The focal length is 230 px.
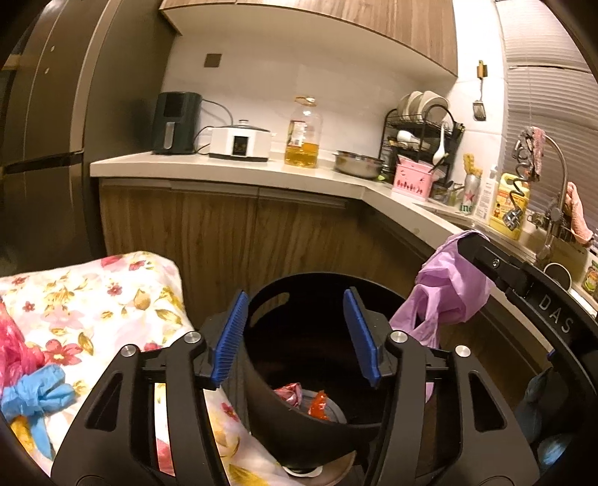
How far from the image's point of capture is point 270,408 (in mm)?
147

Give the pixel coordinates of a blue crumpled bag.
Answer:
(36,396)

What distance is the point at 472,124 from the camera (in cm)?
75.7

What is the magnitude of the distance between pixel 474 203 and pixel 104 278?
4.023 ft

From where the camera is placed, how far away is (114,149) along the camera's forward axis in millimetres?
660

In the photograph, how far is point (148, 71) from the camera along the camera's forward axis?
69.1 cm

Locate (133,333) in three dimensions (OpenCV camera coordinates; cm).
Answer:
(-21.7, 12.7, 22.6)

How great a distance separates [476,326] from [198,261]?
820 millimetres

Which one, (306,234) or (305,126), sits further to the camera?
(305,126)

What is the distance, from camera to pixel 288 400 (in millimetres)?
337

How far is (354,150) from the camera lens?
1.235m

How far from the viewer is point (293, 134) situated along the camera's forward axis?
0.961 meters

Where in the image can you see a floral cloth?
[96, 295]

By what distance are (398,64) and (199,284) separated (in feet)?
5.009

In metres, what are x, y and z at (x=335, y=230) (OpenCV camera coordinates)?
(0.138, -0.025, 0.794)

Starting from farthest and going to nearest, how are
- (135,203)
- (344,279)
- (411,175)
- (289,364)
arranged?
(411,175) > (135,203) > (289,364) > (344,279)

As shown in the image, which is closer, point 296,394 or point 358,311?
point 358,311

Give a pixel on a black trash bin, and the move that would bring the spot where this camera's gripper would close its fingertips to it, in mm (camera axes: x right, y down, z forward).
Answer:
(295, 429), offset (0, 122, 6)

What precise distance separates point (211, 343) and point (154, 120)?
110.1cm

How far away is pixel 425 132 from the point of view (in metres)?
0.890
